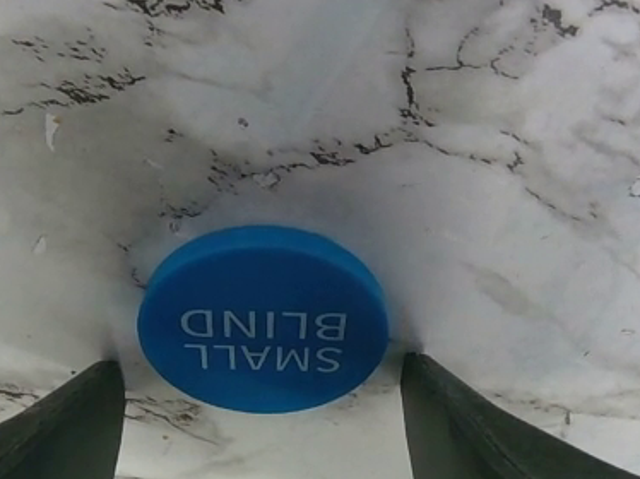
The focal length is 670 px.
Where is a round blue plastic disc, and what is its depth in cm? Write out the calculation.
Pixel: (260, 319)
Opposite edges: (139, 319), (387, 319)
Span in the image = 387 - 139 = 248 px
Real span: about 4.9 cm
Depth = focal length * real span / span in the image = 670 * 4.9 / 248 = 13.2 cm
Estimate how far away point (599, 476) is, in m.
0.080
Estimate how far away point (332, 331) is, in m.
0.133
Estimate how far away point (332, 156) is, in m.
0.112
